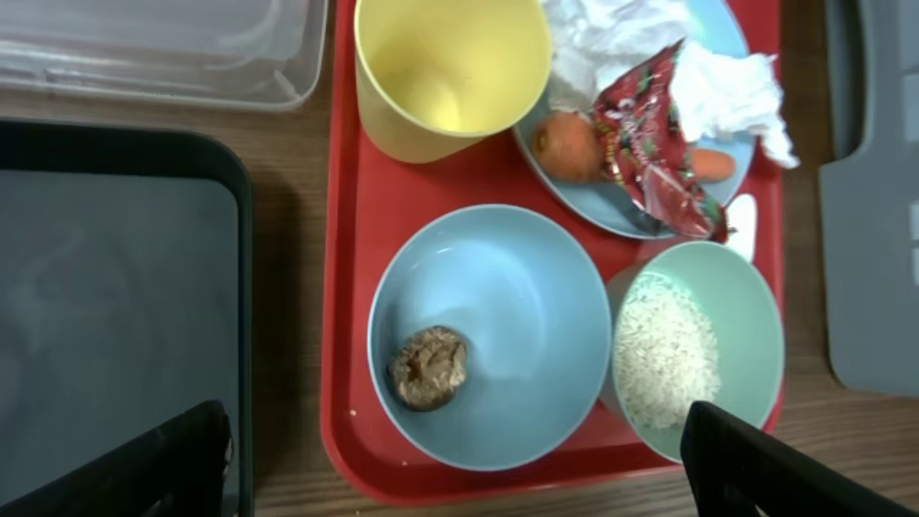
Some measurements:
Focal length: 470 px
Suppose the white napkin at [610, 33] and a cup placed at the exact middle of the image trade positions. Which way does the cup travel, right or left?
=> Right.
If this image is rotated 90 degrees clockwise, would the red shiny wrapper at [636, 117] end up above or below the gripper?
=> Below.
To hold on to the white napkin at [610, 33] for as long as possible while panning, which way should the camera go, left or right?
=> Right.
